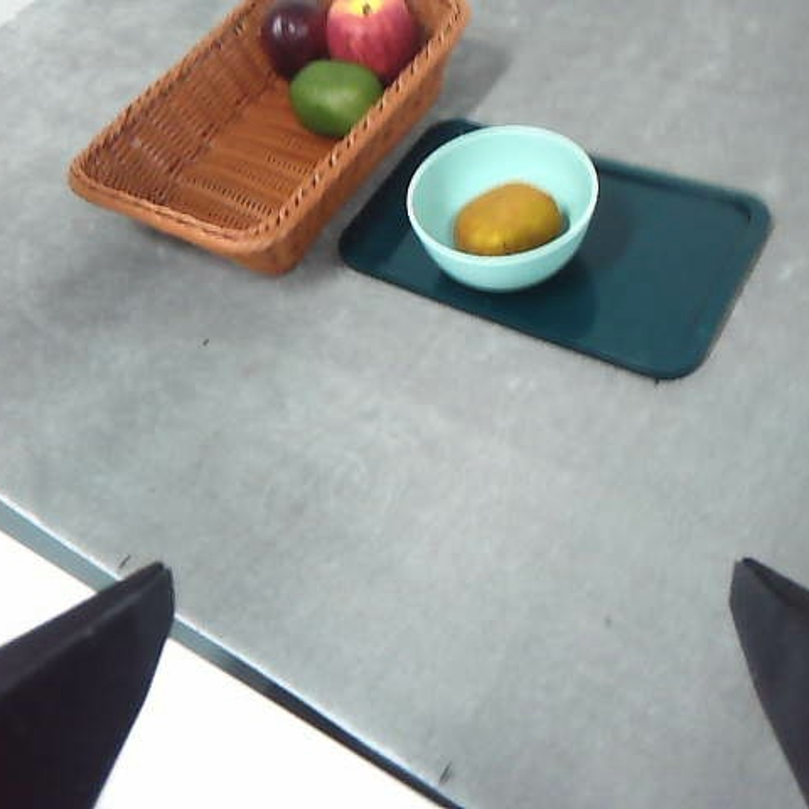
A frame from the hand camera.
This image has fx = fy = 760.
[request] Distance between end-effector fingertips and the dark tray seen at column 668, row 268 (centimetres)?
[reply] 41.6 centimetres.
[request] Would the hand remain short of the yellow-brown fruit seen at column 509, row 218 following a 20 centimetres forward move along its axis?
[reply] Yes.
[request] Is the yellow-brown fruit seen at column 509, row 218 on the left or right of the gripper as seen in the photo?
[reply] Right.
